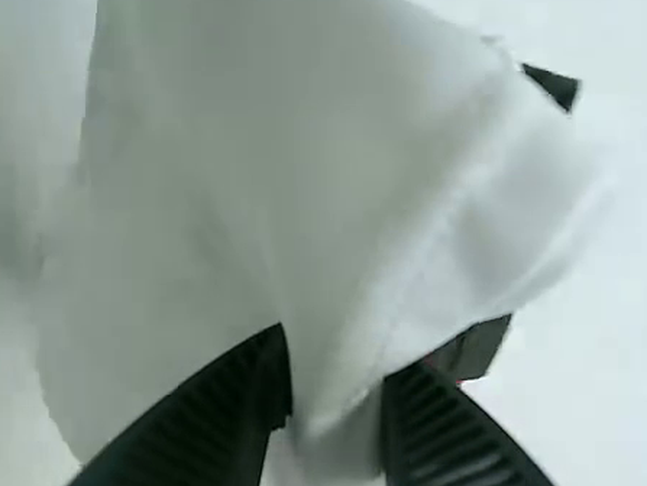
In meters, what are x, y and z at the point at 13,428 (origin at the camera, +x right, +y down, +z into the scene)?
(-0.121, 0.073, 0.260)

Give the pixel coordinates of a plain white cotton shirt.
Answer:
[311,169]

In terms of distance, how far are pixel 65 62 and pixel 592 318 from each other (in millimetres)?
289

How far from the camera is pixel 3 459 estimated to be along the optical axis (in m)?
0.259

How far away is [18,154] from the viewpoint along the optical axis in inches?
10.49

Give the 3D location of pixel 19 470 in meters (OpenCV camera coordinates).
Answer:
(-0.118, 0.089, 0.260)

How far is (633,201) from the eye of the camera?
36.6 centimetres

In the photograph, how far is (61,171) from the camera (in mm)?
271

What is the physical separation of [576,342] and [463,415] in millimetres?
274

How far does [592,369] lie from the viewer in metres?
0.352

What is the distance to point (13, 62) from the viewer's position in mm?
267

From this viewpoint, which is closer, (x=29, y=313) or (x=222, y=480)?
(x=222, y=480)

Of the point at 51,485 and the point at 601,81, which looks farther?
the point at 601,81

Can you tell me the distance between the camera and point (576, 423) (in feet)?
1.139

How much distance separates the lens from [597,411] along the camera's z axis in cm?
35.2

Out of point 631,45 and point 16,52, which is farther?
point 631,45

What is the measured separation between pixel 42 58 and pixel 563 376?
293mm

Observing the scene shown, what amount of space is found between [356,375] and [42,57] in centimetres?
21.5
